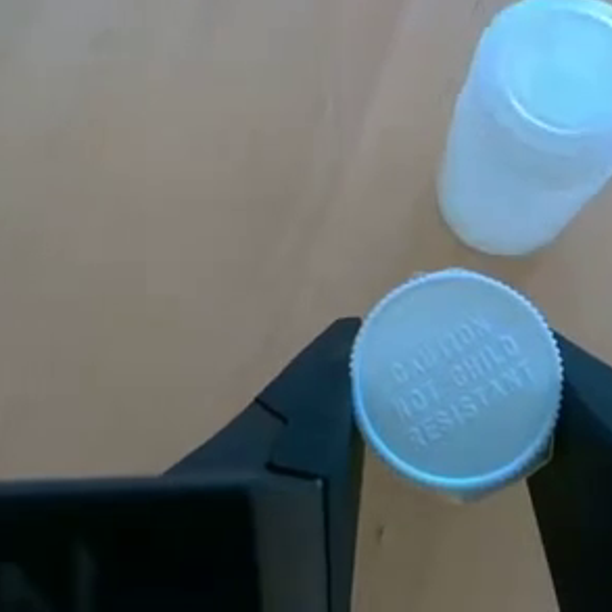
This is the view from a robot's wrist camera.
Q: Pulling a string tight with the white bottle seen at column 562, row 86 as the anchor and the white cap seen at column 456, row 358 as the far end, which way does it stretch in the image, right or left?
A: left
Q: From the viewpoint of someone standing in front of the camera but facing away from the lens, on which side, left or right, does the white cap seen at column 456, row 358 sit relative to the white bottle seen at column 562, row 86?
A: left
